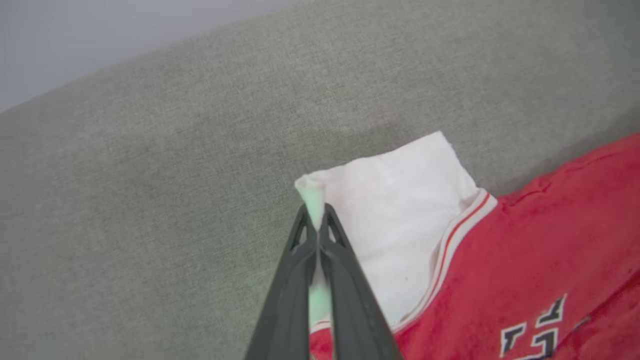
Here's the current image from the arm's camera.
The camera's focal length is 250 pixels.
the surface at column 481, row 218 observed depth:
179 mm
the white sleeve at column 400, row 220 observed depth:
169 mm
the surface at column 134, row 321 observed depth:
178 mm
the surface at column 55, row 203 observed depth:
183 mm
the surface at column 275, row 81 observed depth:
198 mm
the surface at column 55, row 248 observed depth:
180 mm
